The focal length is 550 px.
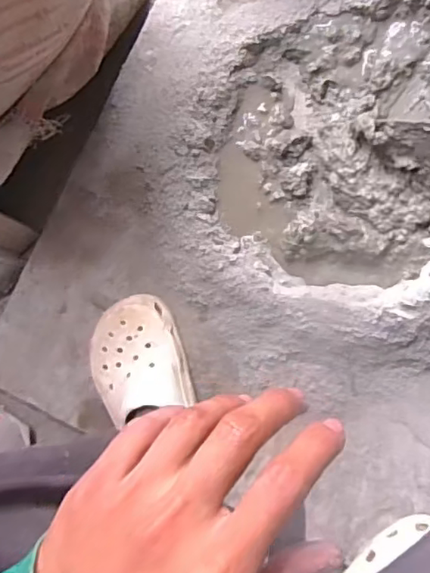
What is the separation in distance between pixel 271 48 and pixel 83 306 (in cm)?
40.4

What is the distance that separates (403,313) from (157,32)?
0.469 m

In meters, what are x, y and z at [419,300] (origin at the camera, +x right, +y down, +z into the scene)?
(0.233, 0.014, 0.607)

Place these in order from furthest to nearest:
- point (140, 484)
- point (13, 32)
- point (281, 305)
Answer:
point (281, 305) > point (13, 32) > point (140, 484)

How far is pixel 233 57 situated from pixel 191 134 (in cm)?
10.7

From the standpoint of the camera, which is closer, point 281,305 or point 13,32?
point 13,32

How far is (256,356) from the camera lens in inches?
27.35

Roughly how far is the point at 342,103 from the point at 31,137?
1.200ft

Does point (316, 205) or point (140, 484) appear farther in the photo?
point (316, 205)

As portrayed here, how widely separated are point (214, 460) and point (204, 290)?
47.1 cm

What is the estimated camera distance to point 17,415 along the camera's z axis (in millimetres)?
793

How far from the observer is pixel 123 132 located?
716 mm

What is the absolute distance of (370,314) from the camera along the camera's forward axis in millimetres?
619

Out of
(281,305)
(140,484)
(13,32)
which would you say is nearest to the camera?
(140,484)

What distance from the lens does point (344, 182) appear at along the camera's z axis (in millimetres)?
634

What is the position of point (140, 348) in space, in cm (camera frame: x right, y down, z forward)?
(-8.1, 6.6, 69.0)

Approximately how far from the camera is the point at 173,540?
214mm

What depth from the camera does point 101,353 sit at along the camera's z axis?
700 mm

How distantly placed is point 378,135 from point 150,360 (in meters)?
0.372

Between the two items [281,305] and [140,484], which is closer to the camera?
[140,484]

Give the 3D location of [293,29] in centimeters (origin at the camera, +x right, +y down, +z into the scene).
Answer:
(9.7, -31.8, 63.7)

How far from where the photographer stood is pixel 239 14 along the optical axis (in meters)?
0.660

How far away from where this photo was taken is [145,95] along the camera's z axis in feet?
2.311
